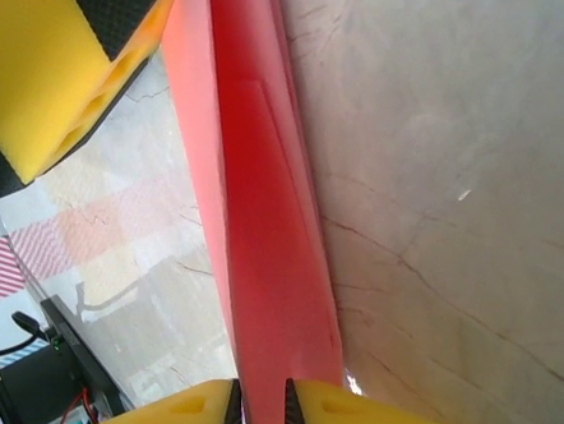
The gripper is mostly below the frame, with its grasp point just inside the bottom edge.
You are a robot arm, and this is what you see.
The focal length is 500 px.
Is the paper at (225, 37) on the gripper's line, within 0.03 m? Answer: no
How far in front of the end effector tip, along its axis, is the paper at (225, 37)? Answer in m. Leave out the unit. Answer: 0.015
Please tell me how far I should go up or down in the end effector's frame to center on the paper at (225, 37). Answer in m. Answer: 0.063 up
